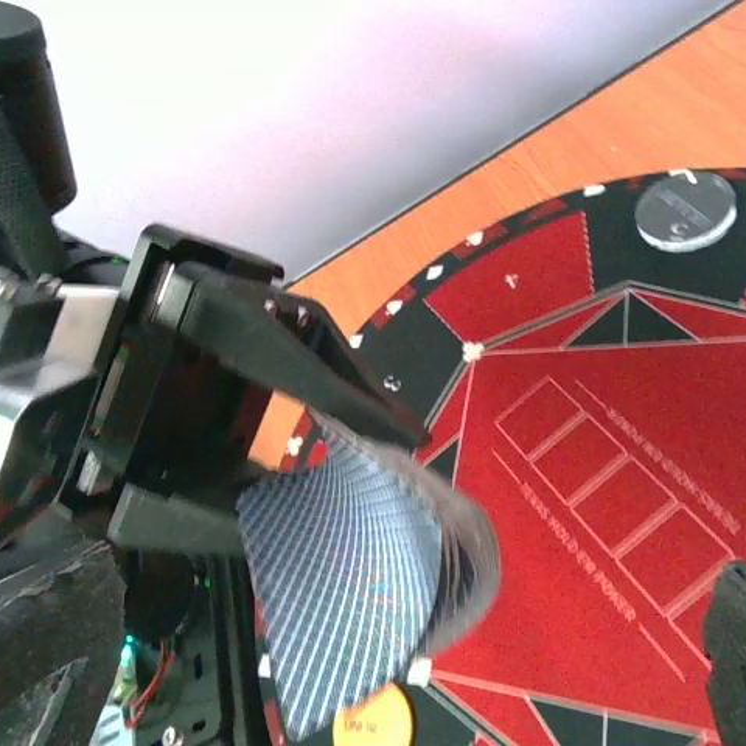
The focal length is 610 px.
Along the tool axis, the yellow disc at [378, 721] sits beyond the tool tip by 13.3 centimetres.
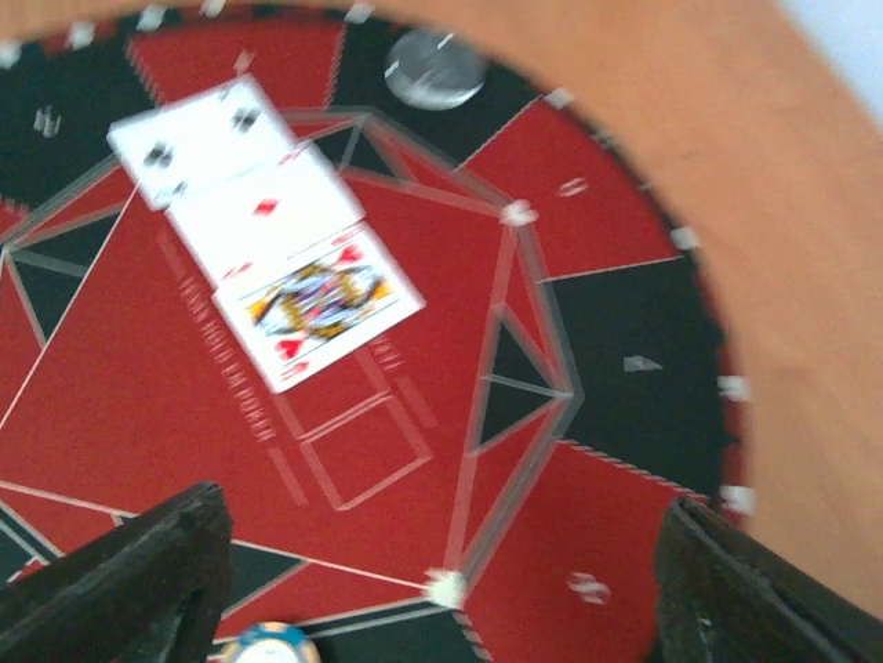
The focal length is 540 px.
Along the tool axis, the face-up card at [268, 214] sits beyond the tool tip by 22.0 centimetres.
